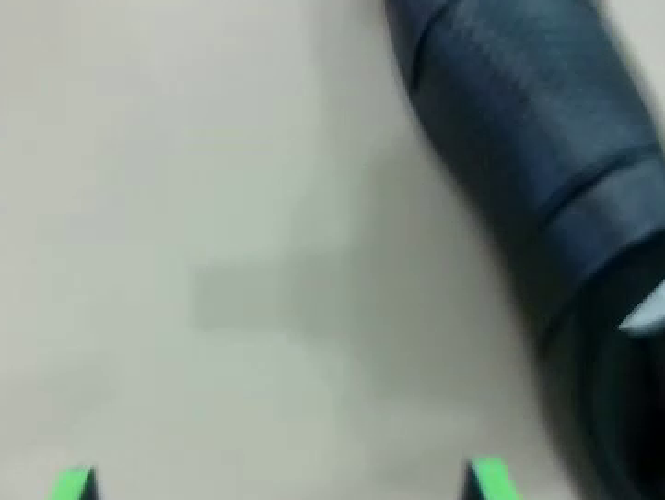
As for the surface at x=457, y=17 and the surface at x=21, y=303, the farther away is the surface at x=21, y=303.
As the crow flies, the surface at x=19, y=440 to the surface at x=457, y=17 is twenty-five centimetres.
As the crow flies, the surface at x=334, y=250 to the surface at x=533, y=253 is nine centimetres.
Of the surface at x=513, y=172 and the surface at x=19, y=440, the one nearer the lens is the surface at x=513, y=172.
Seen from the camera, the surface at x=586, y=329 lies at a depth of nineteen centimetres.
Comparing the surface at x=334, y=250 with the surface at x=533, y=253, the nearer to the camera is the surface at x=533, y=253.
